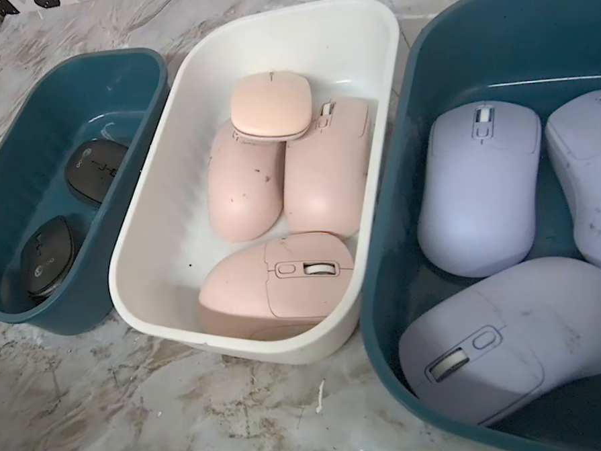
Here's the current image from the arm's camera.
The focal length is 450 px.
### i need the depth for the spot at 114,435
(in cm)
28.7

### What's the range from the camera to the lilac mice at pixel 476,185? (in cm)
27.9

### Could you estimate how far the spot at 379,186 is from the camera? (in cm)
26.0

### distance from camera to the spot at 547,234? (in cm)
29.0

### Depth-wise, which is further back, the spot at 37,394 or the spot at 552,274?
spot at 37,394

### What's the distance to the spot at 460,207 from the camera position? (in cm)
27.9

